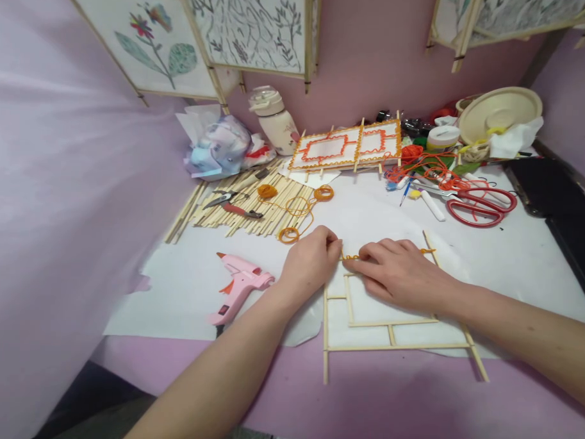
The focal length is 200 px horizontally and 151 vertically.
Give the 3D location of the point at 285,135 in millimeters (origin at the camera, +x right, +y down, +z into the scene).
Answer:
(-12, -273, 522)

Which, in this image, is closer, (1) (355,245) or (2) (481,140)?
(1) (355,245)

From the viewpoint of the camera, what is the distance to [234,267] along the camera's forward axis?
0.35 m

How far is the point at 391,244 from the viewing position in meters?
0.25

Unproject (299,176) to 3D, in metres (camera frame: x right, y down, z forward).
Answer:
(0.019, -0.130, 0.480)

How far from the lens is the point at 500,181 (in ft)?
1.01

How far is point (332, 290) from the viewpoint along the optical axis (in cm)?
28.6

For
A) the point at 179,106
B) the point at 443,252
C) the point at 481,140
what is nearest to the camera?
the point at 443,252

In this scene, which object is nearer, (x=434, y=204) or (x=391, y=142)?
(x=434, y=204)

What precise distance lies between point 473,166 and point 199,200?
606 millimetres

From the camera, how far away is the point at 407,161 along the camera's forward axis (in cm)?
39.0

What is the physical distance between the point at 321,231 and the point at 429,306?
175 millimetres

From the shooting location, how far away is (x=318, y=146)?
0.50 metres

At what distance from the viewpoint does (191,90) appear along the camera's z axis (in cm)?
40.5

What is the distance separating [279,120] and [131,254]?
1.550 feet

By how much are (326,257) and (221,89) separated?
0.43 meters

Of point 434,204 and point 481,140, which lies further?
point 481,140

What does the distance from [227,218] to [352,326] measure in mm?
356

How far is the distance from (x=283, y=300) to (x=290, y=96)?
2.096 feet

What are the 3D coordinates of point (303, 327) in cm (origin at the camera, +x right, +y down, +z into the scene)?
(1.7, 19.1, 27.3)

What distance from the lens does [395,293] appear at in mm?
219

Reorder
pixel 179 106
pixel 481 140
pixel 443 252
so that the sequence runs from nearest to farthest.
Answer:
1. pixel 443 252
2. pixel 481 140
3. pixel 179 106

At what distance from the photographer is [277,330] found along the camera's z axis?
9.90 inches
